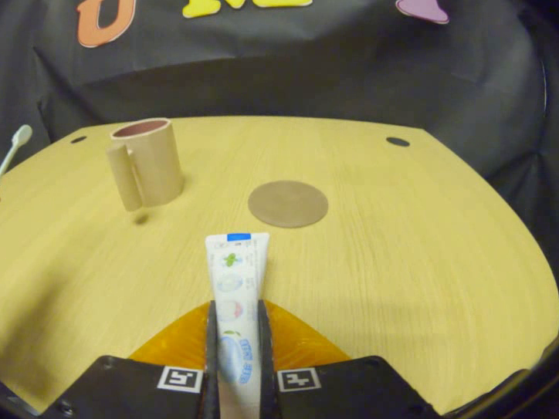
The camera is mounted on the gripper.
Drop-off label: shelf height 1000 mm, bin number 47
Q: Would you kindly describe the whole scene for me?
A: A gripper with orange parts and black-and-white square markers reaches over a table, holding a printed white tube. A beige mug and a flat brown disc are on the table, and part of what looks like a toothbrush shows at the left edge. Behind them hangs a dark covering with colourful letter shapes on it.
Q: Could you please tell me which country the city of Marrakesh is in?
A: Marrakesh is in Morocco.
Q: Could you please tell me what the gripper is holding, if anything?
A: The gripper is holding a white tube with a blue mark at its top end and small colourful pictures on it, which looks like toothpaste.
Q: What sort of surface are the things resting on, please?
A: They are resting on a light, yellowish table with a wood-grain look.
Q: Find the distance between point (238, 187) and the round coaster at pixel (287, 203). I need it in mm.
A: Approx. 71 millimeters
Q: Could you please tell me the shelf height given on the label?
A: The shelf height on the label is 1000 mm.
